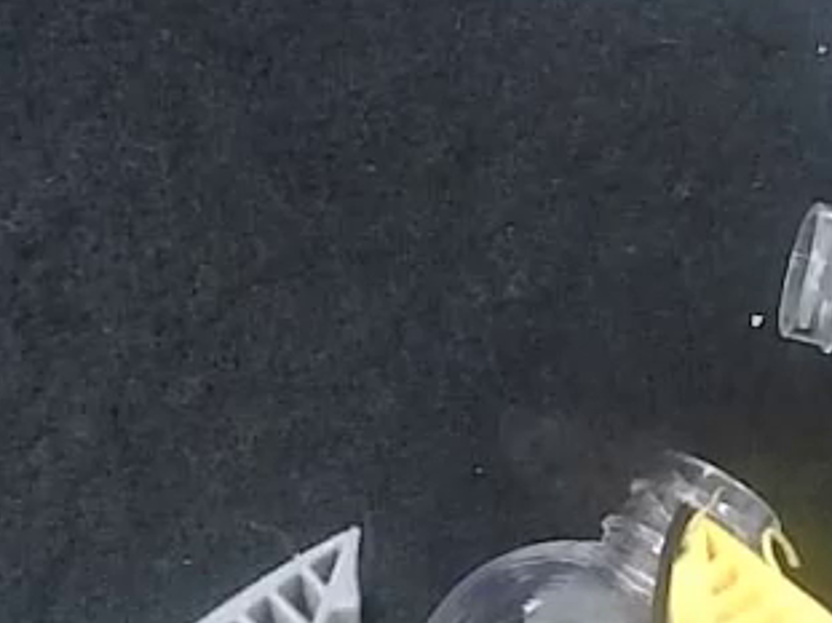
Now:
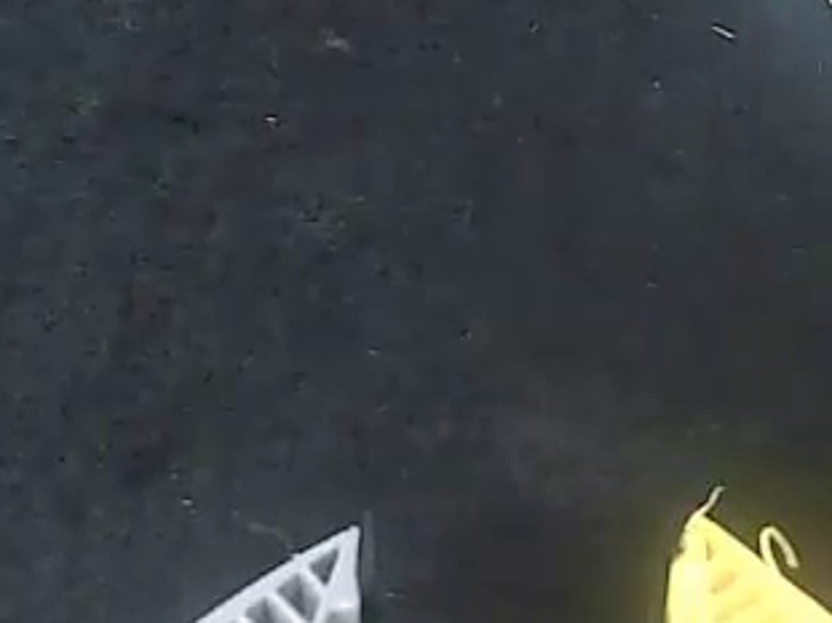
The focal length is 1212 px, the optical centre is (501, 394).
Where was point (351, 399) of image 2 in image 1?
[98, 383]
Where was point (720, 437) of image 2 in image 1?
[483, 298]
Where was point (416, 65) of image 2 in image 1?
[72, 24]
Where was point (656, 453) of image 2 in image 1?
[422, 336]
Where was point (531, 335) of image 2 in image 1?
[262, 260]
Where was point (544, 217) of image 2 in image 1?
[244, 135]
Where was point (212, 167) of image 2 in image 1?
out of view
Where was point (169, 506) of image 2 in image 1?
out of view
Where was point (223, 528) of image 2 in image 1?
[5, 551]
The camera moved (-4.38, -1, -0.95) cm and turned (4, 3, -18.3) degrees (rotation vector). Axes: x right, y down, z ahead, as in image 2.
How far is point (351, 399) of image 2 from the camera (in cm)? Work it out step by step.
In image 1: (98, 383)
Lens distortion: small
Corrected for the turn = (98, 383) rotated by (-4, -3, 18.3) degrees = (39, 328)
Disparity in x = 39 - 351 = -312 px
Pixels from centre = 39 - 501 = -462 px
Depth = (focal length × move right - pixels from centre × move ahead) / disparity = (1212 × (-4.38) - (-462) × (-0.95)) / (-312) = (-5308.56 - 438.9) / (-312) = -5747.46 / (-312) = 18.4 cm
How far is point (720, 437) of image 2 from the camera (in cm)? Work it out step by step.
In image 1: (483, 298)
Lens distortion: small
Corrected for the turn = (483, 298) rotated by (-4, -3, 18.3) degrees = (438, 370)
Disparity in x = 438 - 720 = -282 px
Pixels from centre = 438 - 501 = -63 px
Depth = (focal length × move right - pixels from centre × move ahead) / disparity = (1212 × (-4.38) - (-63) × (-0.95)) / (-282) = (-5308.56 - 59.85) / (-282) = -5368.41 / (-282) = 19.0 cm
